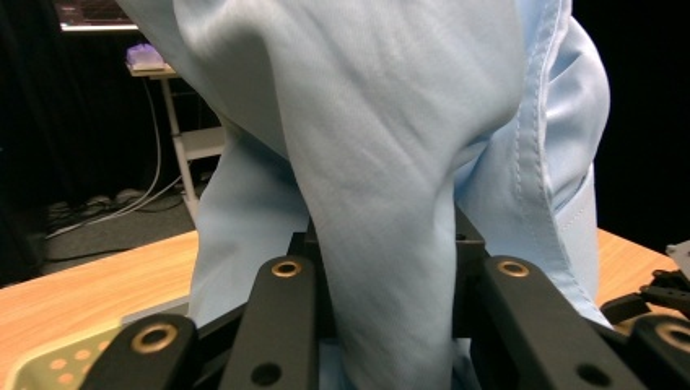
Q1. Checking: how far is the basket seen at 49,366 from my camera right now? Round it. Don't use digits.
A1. ten inches

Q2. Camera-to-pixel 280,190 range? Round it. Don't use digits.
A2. four inches

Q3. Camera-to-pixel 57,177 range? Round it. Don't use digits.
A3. sixty-six inches

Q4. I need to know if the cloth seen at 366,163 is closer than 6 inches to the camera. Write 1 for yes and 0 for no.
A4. 1

